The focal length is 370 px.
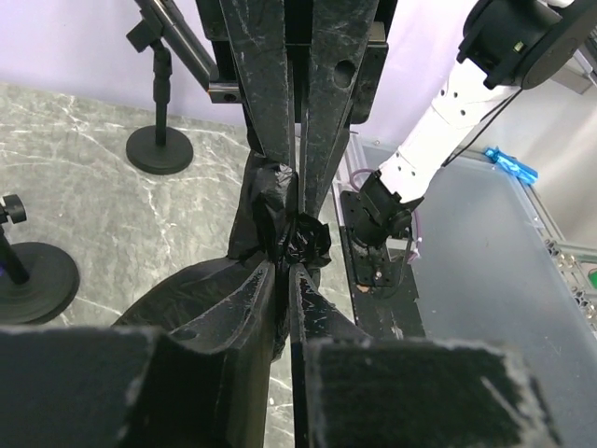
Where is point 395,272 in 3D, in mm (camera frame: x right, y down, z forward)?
(167, 78, 623)

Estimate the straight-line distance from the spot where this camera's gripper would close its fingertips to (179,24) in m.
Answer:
0.43

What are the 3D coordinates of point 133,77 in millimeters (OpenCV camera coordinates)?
(-304, -276, 674)

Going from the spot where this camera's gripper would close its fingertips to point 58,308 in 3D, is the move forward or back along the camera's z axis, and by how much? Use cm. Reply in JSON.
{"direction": "forward", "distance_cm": 28.5}

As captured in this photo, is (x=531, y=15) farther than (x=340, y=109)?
Yes

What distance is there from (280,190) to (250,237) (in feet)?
0.11

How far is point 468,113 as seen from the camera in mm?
419

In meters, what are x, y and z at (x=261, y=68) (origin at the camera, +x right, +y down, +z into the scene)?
(-0.012, -0.051, 0.119)

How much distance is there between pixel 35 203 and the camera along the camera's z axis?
51.4 cm

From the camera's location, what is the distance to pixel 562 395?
1.925ft

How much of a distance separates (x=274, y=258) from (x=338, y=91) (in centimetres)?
6.5

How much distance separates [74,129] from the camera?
2.008 feet

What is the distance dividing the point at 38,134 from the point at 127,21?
0.23 meters

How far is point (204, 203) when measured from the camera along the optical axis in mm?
602

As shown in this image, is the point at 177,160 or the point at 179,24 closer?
the point at 179,24

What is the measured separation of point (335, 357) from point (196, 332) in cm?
5.2

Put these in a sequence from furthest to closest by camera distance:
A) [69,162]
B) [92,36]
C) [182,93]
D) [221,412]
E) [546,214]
[546,214], [182,93], [92,36], [69,162], [221,412]

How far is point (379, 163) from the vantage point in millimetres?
802

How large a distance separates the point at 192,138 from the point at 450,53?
0.52 m

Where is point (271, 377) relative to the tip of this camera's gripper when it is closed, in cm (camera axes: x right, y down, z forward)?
(-2.7, 17.7, 32.1)

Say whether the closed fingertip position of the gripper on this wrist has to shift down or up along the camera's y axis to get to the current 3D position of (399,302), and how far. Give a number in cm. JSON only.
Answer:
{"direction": "down", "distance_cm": 10.7}

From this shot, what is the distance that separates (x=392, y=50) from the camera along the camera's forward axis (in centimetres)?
69.3

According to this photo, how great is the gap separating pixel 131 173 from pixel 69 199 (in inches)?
3.93

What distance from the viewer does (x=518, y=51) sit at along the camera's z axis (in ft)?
1.17

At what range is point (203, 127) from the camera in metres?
0.71

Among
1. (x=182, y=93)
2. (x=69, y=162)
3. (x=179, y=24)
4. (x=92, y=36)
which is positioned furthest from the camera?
(x=182, y=93)

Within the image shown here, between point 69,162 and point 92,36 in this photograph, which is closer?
point 69,162
